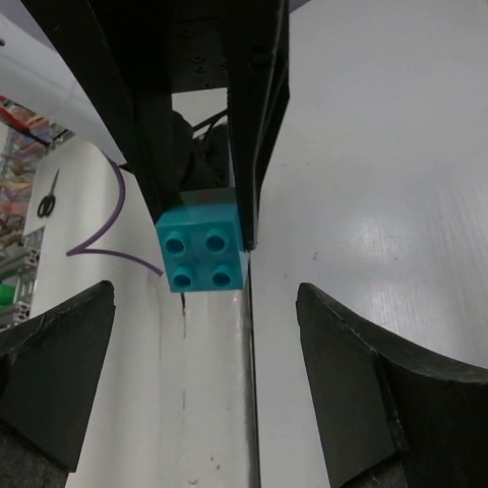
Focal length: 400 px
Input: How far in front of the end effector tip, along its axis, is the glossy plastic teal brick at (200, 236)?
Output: 18 mm
